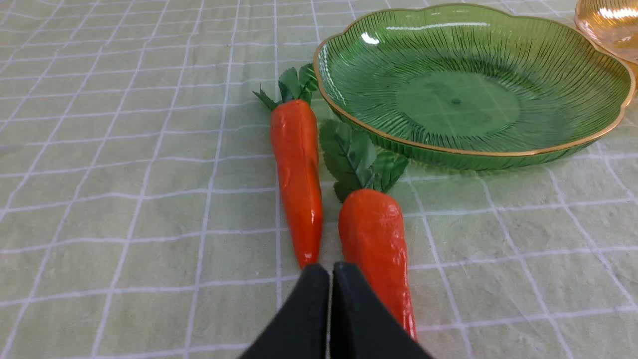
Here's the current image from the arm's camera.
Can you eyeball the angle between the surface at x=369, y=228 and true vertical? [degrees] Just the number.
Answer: 75
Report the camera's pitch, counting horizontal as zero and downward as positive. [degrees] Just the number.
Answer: 42
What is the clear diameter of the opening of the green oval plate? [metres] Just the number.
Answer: 0.226
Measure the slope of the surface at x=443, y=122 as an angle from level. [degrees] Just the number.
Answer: 1
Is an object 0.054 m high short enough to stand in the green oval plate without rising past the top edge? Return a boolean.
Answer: False
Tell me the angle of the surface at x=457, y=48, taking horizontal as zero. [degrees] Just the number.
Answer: 30
